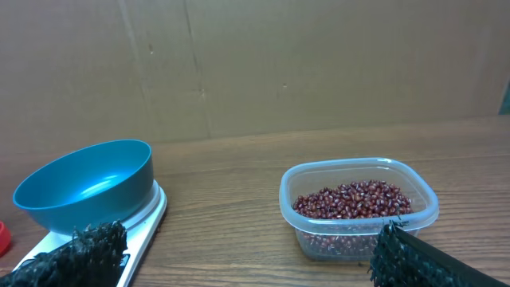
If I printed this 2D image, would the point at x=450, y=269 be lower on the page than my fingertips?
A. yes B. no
A. yes
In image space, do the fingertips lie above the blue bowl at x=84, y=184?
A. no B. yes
A. no
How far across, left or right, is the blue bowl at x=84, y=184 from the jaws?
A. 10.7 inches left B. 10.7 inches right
A. 10.7 inches left
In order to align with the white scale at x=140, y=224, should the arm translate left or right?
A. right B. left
B. left
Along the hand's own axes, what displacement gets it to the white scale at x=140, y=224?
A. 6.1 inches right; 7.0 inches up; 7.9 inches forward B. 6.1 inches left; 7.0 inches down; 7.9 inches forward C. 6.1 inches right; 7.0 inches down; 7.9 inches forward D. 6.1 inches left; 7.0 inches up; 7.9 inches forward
B. 6.1 inches left; 7.0 inches down; 7.9 inches forward
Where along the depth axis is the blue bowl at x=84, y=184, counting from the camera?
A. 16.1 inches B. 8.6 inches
A. 16.1 inches
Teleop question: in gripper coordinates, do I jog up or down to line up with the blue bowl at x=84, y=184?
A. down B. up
A. down
